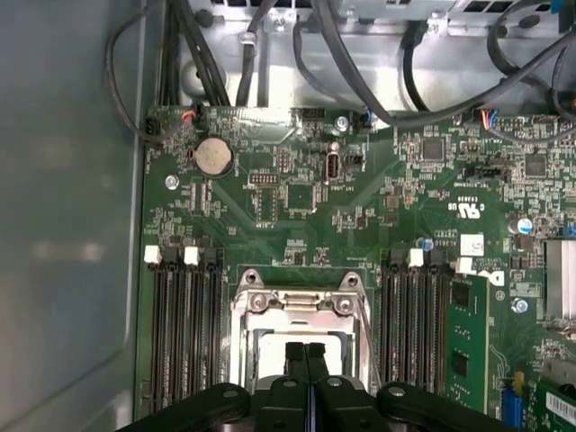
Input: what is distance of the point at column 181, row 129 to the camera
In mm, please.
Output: 203
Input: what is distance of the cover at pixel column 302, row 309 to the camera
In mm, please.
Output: 190
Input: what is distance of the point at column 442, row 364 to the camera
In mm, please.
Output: 189
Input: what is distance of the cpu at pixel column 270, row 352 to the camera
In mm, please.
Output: 188
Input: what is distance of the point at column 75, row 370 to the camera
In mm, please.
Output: 145
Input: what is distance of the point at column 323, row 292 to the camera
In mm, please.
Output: 192
